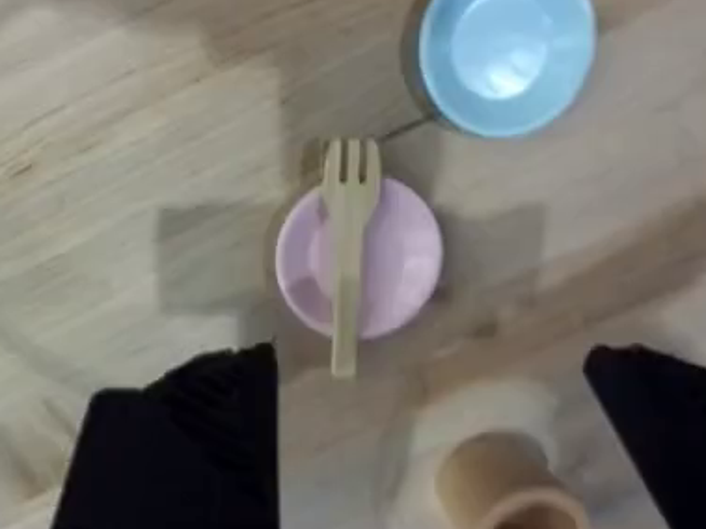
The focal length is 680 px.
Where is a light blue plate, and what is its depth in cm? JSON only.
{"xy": [507, 45], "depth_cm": 30.4}
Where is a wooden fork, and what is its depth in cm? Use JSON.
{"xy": [345, 250], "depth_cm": 31.2}
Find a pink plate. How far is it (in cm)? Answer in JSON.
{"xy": [399, 267], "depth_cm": 32.7}
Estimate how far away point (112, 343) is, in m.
0.329
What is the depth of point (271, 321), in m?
0.334
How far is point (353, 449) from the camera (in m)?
0.359
